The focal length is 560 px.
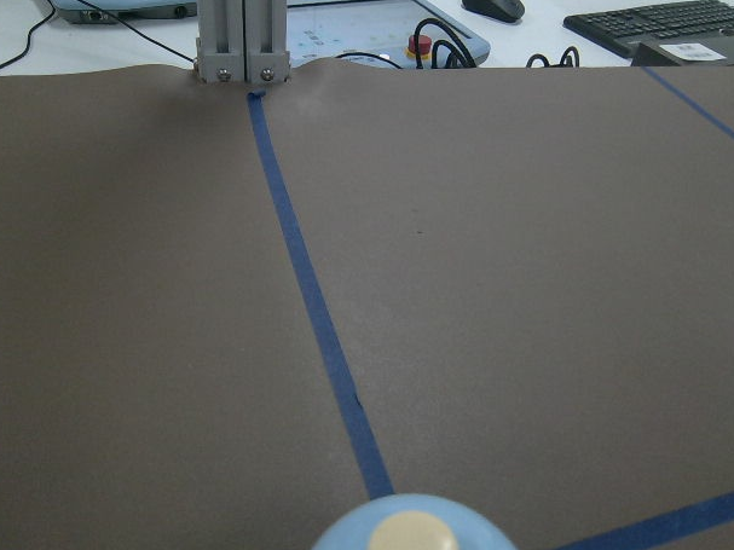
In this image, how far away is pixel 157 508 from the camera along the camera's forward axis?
0.645ft

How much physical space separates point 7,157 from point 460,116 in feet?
0.99

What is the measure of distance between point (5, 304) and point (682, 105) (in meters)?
0.52

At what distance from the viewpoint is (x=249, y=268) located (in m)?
0.29

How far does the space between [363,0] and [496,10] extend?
0.663ft

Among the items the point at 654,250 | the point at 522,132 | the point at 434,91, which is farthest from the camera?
the point at 434,91

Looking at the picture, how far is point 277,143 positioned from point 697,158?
12.36 inches

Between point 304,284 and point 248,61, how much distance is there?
217 millimetres

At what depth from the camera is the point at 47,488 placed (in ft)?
0.65

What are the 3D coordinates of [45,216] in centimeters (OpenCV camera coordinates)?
(-17.0, -3.1, 29.7)

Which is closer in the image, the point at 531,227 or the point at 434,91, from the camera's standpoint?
the point at 531,227

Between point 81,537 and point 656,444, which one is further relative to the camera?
point 656,444

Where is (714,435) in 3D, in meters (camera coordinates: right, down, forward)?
(0.153, 0.071, 0.246)

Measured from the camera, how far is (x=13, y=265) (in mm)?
271

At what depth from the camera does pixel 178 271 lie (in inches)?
11.01

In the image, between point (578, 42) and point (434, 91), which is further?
point (578, 42)

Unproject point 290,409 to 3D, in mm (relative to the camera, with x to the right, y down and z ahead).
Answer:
(-31, 55, 231)

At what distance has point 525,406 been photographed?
245mm

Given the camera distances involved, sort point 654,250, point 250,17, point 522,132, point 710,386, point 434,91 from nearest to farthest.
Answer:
point 710,386, point 654,250, point 250,17, point 522,132, point 434,91

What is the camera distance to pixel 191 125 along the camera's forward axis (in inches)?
14.81

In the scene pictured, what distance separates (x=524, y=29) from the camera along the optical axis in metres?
0.80

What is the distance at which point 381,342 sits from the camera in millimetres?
261

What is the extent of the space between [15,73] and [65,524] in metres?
0.54
